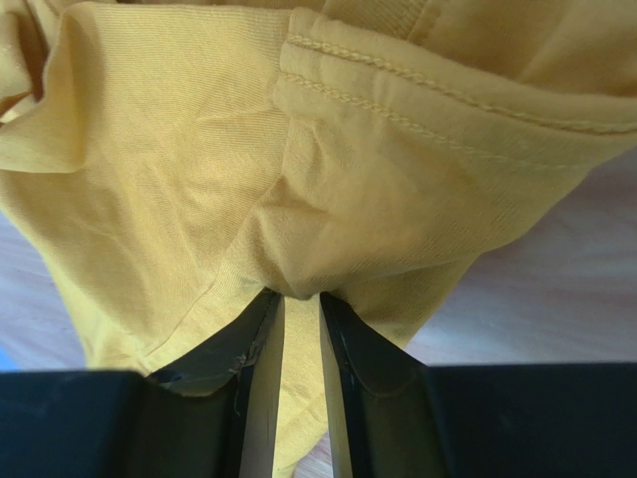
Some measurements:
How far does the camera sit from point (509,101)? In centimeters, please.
about 8.4 cm

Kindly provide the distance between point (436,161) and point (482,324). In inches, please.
about 2.1 in

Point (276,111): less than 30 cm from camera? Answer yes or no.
yes

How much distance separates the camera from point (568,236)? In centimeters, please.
about 9.8 cm

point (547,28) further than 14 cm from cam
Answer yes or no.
no

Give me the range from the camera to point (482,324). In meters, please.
about 0.126 m

